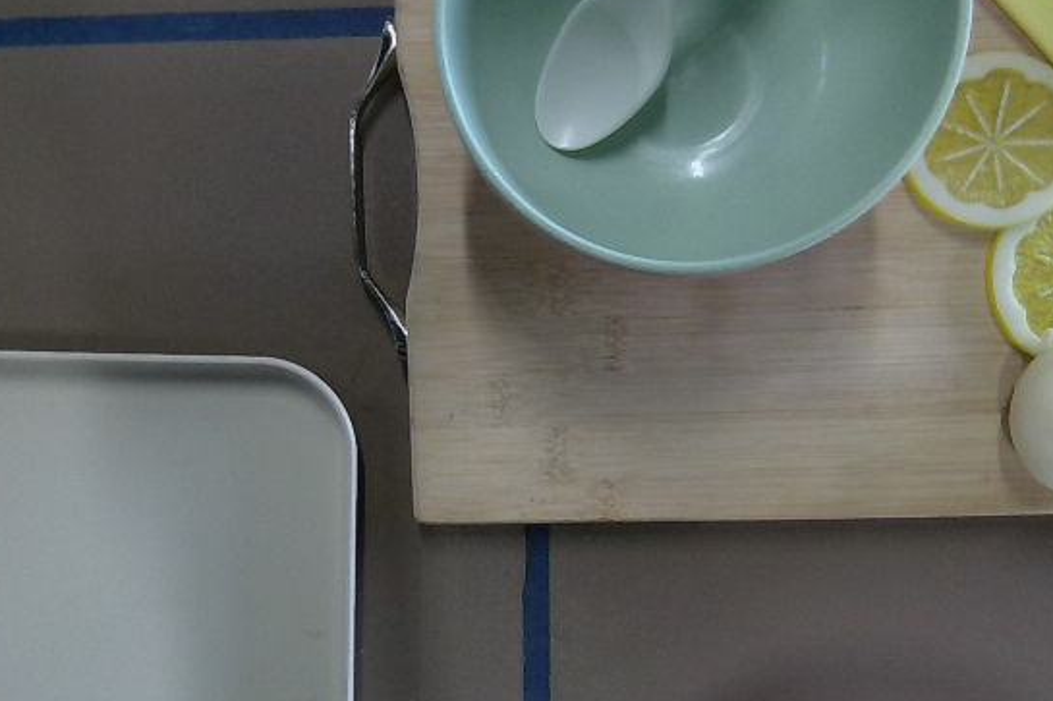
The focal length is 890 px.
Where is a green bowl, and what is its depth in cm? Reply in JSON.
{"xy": [735, 161], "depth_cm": 28.1}
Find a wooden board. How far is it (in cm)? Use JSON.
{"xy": [696, 410], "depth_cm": 31.3}
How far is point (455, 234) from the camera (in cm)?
31.1
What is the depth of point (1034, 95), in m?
0.298
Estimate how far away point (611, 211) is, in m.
0.270
